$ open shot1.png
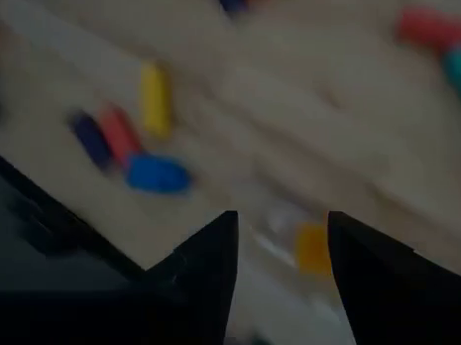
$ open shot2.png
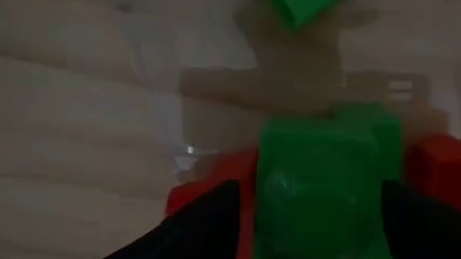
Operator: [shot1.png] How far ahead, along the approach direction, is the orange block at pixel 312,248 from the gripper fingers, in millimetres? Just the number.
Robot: 130
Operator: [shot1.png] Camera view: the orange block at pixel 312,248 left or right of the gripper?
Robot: right
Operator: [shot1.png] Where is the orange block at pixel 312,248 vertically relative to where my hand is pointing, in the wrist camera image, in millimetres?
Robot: 99 down
